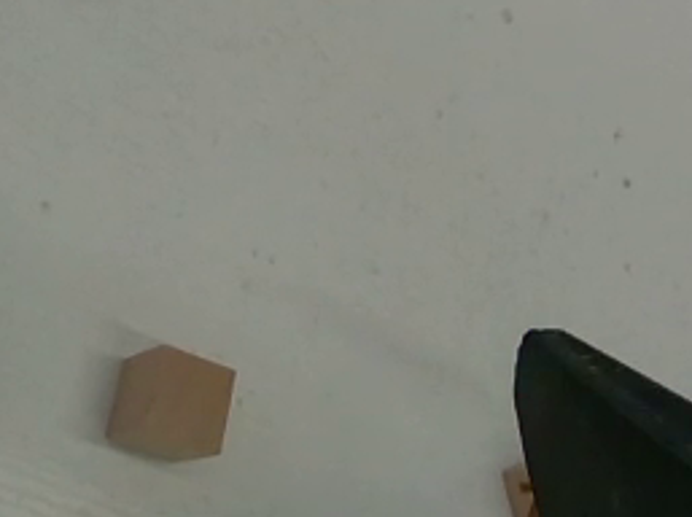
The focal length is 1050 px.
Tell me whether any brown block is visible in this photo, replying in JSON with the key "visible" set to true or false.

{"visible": true}

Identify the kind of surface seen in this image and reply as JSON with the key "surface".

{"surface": "pale, speckled flat surface"}

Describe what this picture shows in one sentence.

A plain brown block sits on a pale, speckled surface at the lower left, while a dark gripper finger reaches in from the lower right, partly covering another small brownish object at the bottom edge.

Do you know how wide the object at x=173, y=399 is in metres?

0.040

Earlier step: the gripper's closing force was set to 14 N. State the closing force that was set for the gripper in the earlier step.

The gripper's closing force was set to 14 N.

